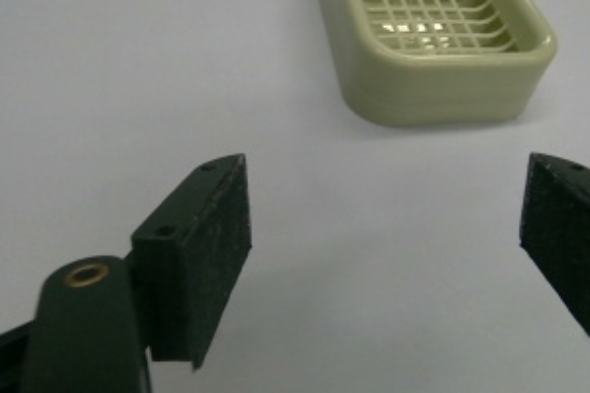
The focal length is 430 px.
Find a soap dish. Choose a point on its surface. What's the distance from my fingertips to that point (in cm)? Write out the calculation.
Where the fingertips would meet: pixel (378, 185), depth ≈ 11.4 cm
Soap dish: pixel (441, 40), depth ≈ 18.5 cm
Forward = object depth − fingertip depth = 18.5 − 11.4 = 7.1 cm
Right of the fingertips ≈ 3.3 cm
Down from the fingertips ≈ -5.8 cm
Distance = √(forward² + right² + down²) = √(7.1² + 3.3² + (-5.8)²) = 9.7 cm
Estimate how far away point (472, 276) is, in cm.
14.3
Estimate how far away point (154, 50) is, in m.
0.19
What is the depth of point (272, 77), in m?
0.19
